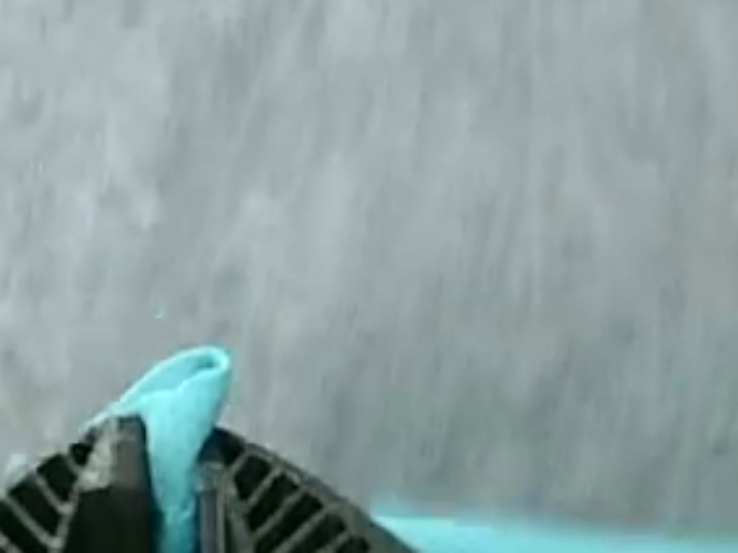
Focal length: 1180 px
camera to the spot at pixel (538, 207) distance pls
A rough figure will do. Around 10 inches.
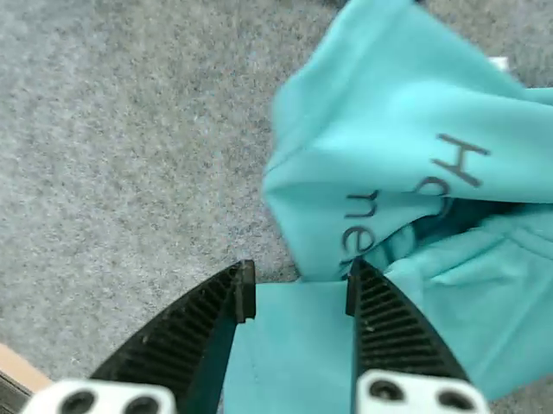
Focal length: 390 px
camera to the spot at pixel (198, 222) distance pls
A rough figure will do. Around 7 inches.
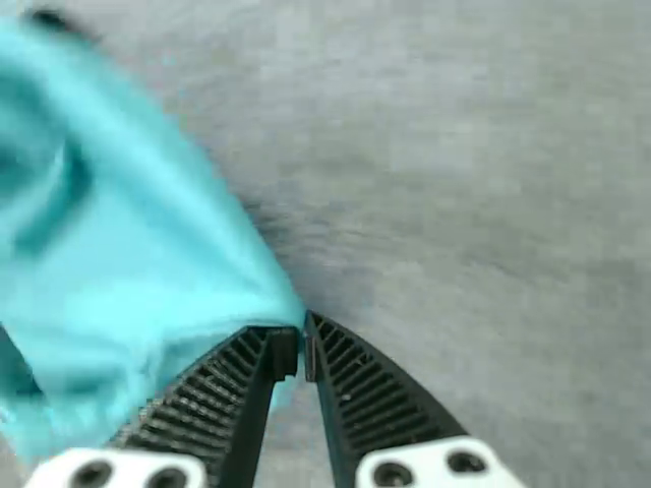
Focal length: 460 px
camera to the spot at pixel (258, 67) distance pls
A rough figure will do. Around 8 inches.
